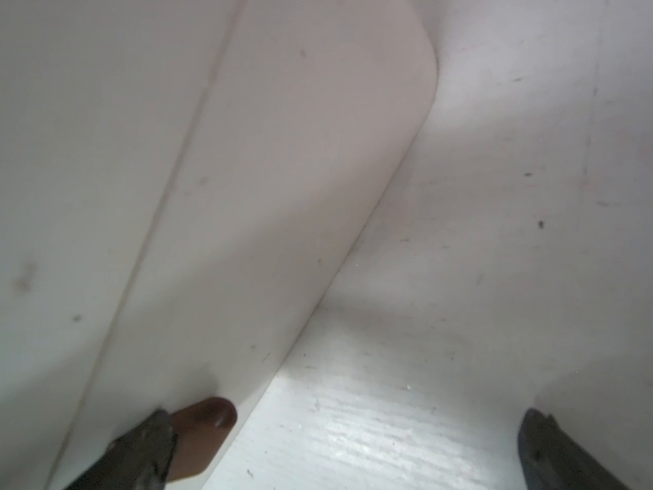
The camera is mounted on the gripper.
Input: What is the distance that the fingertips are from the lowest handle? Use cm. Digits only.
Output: 4.0
